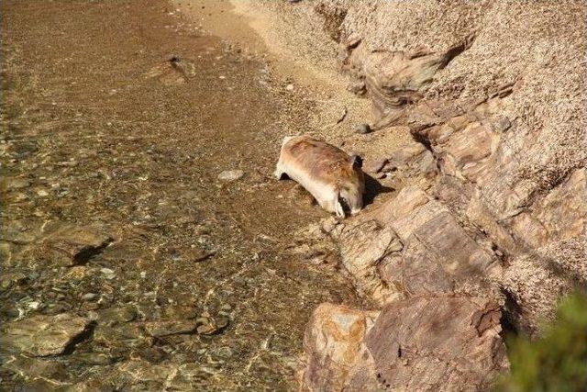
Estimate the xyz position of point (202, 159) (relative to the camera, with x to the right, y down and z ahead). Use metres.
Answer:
(-1.70, -0.69, 12.62)

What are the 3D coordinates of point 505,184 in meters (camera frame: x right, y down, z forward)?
(2.98, -0.15, 9.48)

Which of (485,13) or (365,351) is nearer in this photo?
(365,351)

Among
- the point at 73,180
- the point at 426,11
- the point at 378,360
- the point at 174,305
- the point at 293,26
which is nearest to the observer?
the point at 378,360

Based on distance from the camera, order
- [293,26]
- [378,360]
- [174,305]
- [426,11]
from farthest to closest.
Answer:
[293,26]
[426,11]
[174,305]
[378,360]

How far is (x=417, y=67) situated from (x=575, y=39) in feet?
10.9

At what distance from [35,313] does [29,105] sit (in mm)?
6599

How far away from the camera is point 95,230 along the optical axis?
33.7 feet

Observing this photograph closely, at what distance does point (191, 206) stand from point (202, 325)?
9.82 ft

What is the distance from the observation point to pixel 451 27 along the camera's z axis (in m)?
12.9

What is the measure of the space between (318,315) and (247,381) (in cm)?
114

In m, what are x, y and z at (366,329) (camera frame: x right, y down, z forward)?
(0.82, 1.50, 7.64)

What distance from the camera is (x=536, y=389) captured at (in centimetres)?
302

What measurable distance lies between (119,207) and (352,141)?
4.77m

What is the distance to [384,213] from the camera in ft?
34.1

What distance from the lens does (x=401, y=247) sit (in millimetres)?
9586

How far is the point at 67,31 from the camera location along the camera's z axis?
1761cm

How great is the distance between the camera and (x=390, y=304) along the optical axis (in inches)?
301

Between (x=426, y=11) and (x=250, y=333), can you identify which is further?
(x=426, y=11)

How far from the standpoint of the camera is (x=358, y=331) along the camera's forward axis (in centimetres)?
767

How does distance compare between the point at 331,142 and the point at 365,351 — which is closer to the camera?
the point at 365,351

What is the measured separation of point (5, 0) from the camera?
19031 millimetres

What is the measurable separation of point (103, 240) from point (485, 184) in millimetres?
5698
